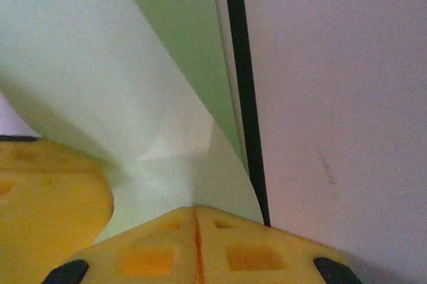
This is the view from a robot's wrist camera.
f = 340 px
The left/right displacement of the paper at (47, 8) relative to the tool tip is 4.8 cm to the left.
The gripper's remaining advance to be level with the paper at (47, 8) is 4.0 cm.
From the hand camera's perspective, the paper at (47, 8) is offset from the gripper centerline by 5.0 cm up.
